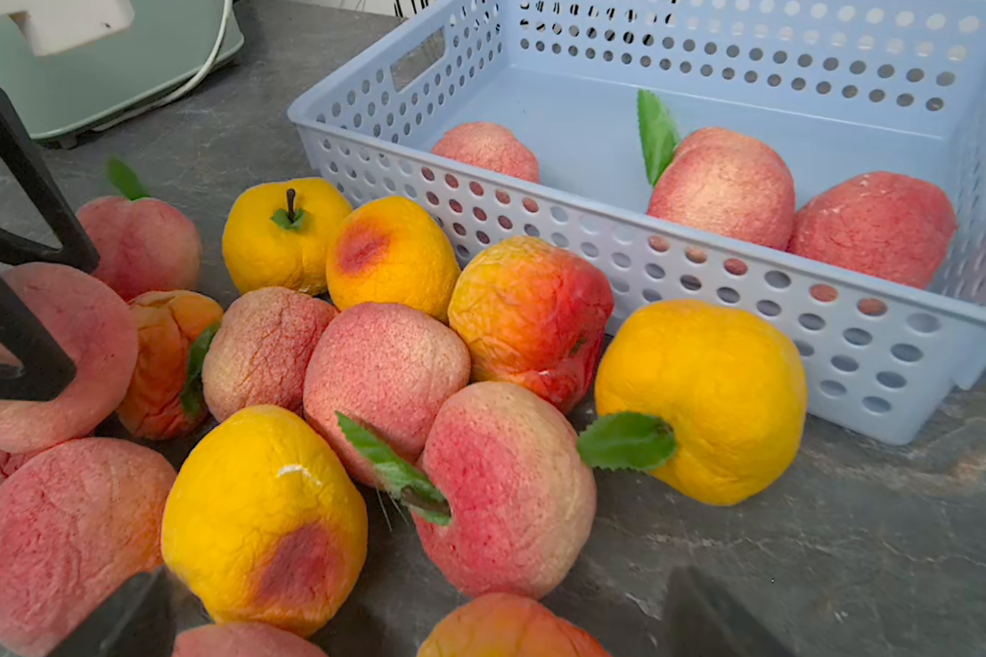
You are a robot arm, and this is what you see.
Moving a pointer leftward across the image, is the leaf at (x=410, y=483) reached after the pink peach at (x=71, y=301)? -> no
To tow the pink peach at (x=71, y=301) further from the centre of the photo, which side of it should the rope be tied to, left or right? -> left
